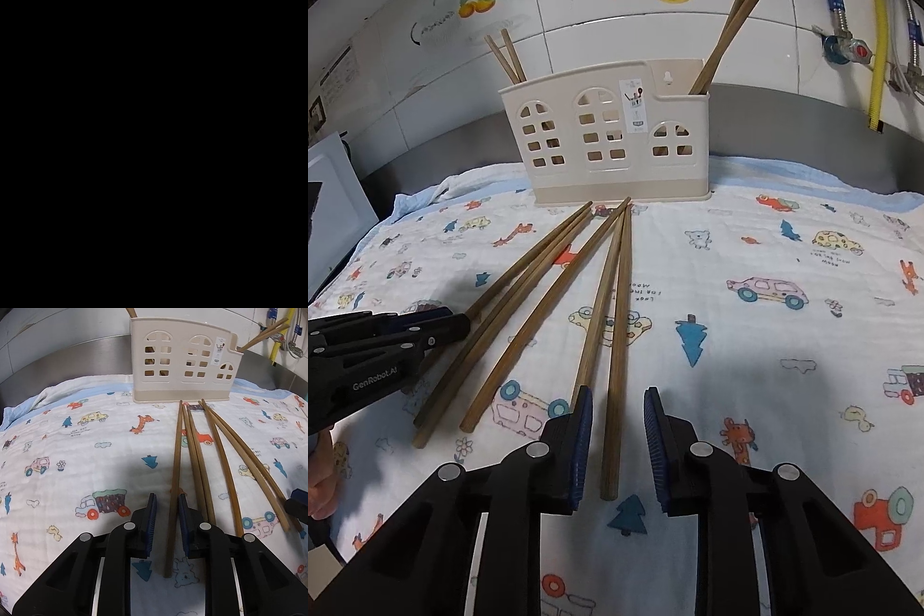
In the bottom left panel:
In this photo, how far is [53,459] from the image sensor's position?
0.155 meters

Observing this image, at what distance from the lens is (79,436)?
0.180 m

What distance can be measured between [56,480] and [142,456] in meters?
0.104

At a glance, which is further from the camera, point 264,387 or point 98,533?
point 264,387

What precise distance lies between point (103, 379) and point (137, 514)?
0.287 metres

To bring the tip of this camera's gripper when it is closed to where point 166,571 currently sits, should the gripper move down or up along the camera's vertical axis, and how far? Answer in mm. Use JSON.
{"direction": "down", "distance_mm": 52}

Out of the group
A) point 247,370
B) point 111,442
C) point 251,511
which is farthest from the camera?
point 247,370

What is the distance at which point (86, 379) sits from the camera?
253 mm

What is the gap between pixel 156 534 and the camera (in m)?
0.110

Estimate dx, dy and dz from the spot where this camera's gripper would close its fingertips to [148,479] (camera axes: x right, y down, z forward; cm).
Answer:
(-1.7, -1.7, 1.1)

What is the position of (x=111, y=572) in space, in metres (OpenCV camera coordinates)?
(-0.019, 0.047, 0.047)

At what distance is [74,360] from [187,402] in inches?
10.26

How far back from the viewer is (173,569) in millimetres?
91

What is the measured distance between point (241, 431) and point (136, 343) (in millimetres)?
199

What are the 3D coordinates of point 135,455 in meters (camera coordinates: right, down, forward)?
(-0.020, -0.007, 0.160)

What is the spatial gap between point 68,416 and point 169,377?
0.178m

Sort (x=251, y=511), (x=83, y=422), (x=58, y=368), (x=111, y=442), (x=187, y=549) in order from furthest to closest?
1. (x=58, y=368)
2. (x=83, y=422)
3. (x=111, y=442)
4. (x=251, y=511)
5. (x=187, y=549)

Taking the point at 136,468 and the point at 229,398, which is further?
the point at 229,398

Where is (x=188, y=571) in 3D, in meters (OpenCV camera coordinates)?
(0.025, 0.087, 0.089)

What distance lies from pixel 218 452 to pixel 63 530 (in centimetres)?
18.8

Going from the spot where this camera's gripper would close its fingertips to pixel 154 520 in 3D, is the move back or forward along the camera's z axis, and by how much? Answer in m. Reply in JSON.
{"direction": "back", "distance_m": 0.026}

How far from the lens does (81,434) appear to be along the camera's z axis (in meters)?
0.182

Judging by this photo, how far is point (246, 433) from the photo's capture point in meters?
0.187

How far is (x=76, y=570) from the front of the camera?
4.4 cm

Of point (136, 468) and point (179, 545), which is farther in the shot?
point (136, 468)

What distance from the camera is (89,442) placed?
0.172 m

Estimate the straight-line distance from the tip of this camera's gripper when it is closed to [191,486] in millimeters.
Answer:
27
